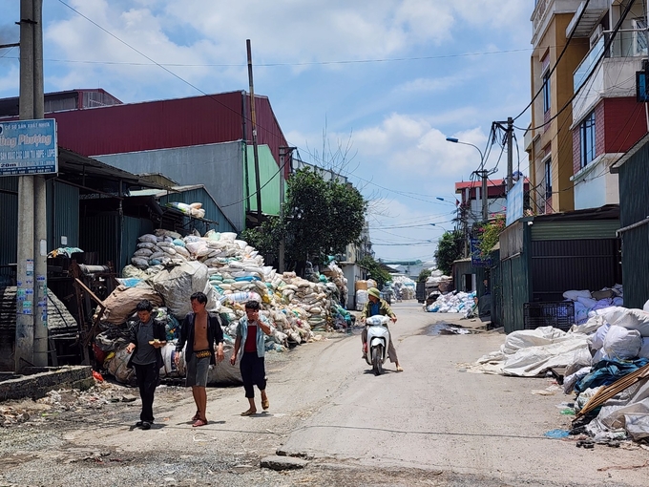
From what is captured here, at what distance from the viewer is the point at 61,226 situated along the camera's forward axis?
1367 centimetres

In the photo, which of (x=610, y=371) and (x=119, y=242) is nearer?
(x=610, y=371)

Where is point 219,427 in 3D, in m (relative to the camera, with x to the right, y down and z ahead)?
(-1.22, 2.12, 7.39)

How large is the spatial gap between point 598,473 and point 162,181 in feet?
69.7

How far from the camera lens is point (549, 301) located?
1619cm

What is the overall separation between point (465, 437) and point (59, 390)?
610cm

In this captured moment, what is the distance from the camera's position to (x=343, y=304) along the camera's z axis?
103 feet

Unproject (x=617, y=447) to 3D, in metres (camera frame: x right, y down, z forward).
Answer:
(2.61, 1.82, 5.71)

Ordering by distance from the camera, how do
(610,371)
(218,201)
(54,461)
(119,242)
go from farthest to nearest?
(218,201) → (119,242) → (610,371) → (54,461)

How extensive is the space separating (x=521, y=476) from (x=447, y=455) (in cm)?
78

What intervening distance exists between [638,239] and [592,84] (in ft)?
36.6

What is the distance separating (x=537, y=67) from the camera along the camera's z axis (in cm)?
2964

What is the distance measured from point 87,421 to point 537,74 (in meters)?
27.1

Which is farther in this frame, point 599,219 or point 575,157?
point 575,157

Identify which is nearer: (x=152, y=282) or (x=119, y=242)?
(x=152, y=282)

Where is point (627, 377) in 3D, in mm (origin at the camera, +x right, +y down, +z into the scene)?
(3116, 1379, 6586)

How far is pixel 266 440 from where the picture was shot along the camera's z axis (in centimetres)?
670

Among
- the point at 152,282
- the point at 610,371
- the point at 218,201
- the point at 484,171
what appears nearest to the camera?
the point at 610,371

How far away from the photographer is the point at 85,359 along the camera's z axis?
11359 mm

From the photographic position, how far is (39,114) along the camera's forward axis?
9953 millimetres

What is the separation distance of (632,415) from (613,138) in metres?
16.1

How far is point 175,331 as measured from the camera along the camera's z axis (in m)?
11.8

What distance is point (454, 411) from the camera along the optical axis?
7648mm
